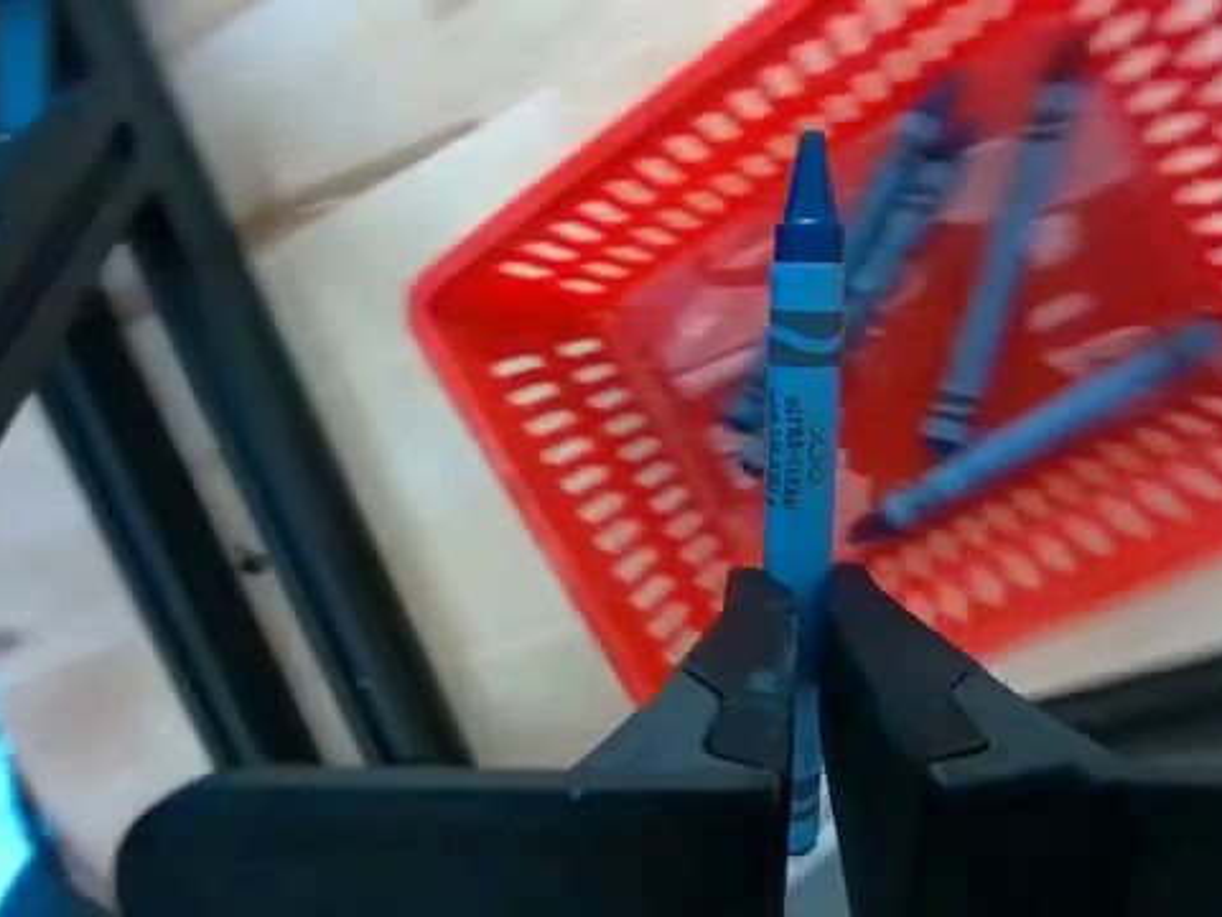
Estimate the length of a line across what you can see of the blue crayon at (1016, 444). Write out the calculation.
Physical size ≈ 9.0 cm
Opposite edges: (852, 539), (1220, 327)
Size in the image = √((1220 - 852)² + (539 - 327)²) = 425 px
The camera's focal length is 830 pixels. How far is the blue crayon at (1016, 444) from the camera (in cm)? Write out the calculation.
Distance = focal length × physical size / size in the image = 830 × 9.0 / 425 = 17.6 cm
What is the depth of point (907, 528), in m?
0.193
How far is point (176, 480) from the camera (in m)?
0.240
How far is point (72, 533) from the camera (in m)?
0.264
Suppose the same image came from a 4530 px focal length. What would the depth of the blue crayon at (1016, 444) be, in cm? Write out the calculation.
Distance = focal length × physical size / size in the image = 4530 × 9.0 / 425 = 95.9 cm
